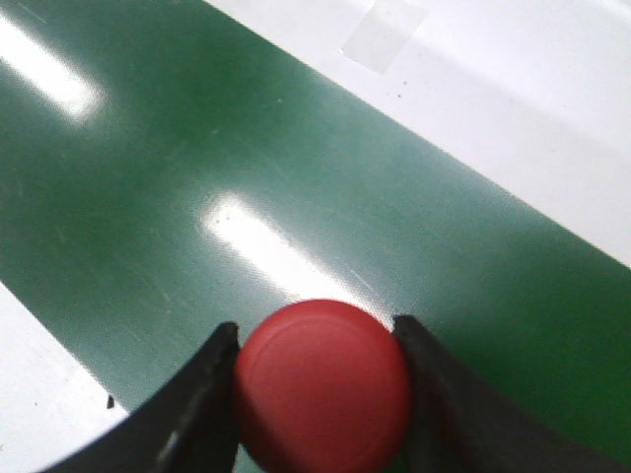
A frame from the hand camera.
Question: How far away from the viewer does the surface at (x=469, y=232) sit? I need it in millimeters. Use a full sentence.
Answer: The depth of the surface at (x=469, y=232) is 177 mm.

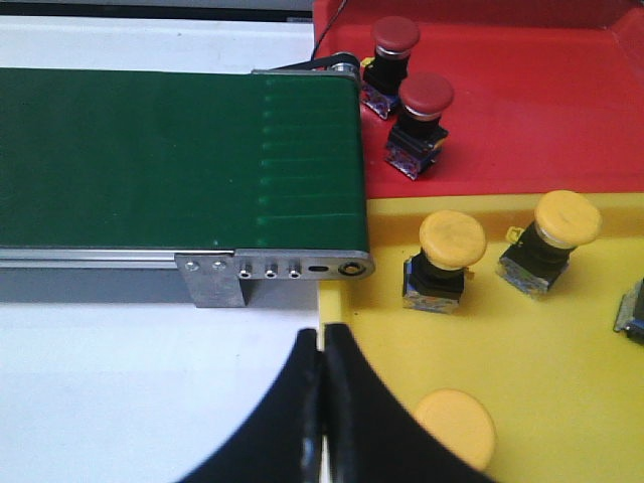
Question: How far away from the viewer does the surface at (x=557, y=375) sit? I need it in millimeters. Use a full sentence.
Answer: The depth of the surface at (x=557, y=375) is 315 mm.

